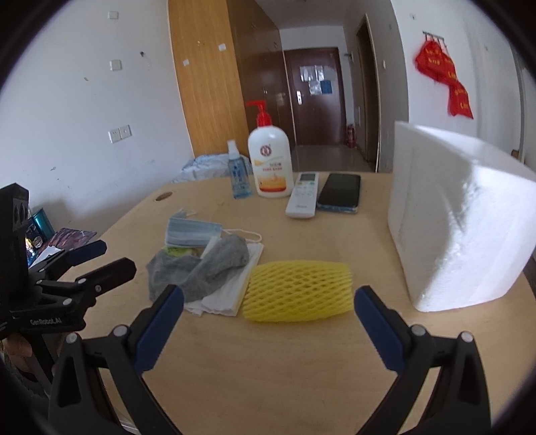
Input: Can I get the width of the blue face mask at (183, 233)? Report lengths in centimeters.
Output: roughly 4.1 centimeters
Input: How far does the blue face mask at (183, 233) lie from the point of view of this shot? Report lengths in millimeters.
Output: roughly 290 millimeters
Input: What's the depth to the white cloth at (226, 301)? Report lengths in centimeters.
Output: roughly 21.5 centimeters
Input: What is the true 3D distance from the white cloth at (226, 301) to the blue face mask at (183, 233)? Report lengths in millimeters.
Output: roughly 133 millimeters
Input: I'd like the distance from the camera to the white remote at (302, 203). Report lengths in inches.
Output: roughly 13.8 inches
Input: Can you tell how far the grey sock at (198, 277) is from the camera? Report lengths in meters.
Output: roughly 0.228 meters
